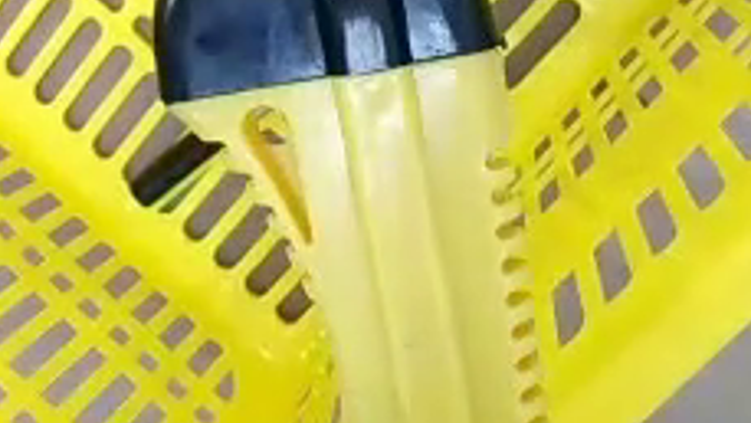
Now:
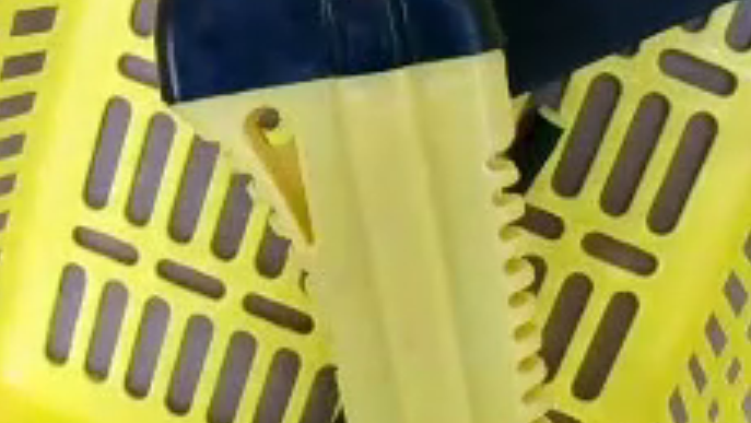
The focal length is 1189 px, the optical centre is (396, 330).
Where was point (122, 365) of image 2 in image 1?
[12, 43]
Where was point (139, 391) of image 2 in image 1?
[16, 70]
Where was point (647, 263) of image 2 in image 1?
hidden
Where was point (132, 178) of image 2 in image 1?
out of view
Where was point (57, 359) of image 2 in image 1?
out of view
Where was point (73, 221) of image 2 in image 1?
out of view
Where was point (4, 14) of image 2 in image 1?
out of view
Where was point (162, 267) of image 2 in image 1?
out of view
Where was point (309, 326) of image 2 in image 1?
hidden
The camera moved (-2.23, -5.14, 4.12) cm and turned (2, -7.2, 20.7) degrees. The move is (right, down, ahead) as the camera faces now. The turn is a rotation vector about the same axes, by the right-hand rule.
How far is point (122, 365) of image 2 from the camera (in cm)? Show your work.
In image 1: (12, 43)
Lens distortion: too large to triangulate
Estimated depth ≈ 35.5 cm
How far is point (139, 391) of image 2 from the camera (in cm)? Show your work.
In image 1: (16, 70)
Lens distortion: too large to triangulate
Estimated depth ≈ 35.6 cm
